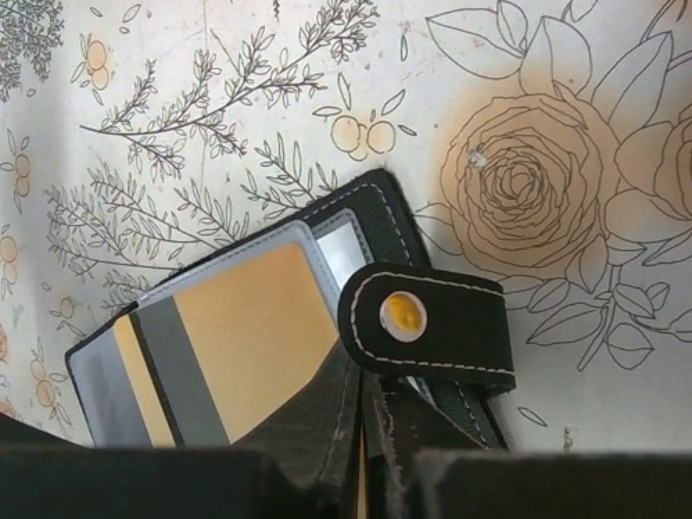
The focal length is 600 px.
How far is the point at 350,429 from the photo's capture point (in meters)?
0.085

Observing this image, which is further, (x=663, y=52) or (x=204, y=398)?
(x=204, y=398)

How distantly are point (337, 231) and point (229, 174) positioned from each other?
4.5cm

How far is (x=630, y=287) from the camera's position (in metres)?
0.124

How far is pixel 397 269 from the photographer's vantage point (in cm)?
11.8

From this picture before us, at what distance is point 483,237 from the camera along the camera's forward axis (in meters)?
0.140

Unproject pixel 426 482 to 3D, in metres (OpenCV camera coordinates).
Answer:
(0.005, 0.012, 0.033)

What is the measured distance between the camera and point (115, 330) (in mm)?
201

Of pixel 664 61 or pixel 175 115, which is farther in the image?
pixel 175 115

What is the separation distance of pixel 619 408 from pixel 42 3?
23.1cm

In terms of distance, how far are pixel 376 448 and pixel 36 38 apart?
217 mm

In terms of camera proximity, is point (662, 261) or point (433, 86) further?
point (433, 86)

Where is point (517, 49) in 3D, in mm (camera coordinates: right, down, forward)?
(38, -46, 131)

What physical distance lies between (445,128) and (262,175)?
0.189 ft

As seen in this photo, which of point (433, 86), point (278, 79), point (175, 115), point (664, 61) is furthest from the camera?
point (175, 115)

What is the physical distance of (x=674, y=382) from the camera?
4.75 inches

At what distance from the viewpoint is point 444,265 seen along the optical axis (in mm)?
146

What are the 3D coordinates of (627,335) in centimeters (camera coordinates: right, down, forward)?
(6.0, 1.6, 12.5)

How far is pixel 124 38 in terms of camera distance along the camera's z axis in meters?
0.200

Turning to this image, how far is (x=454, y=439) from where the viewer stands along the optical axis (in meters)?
0.082

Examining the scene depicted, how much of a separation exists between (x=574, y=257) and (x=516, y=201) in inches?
0.70

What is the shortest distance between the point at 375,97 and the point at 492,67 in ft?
0.101

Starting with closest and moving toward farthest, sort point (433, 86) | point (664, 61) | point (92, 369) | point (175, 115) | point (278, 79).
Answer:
1. point (664, 61)
2. point (433, 86)
3. point (278, 79)
4. point (175, 115)
5. point (92, 369)
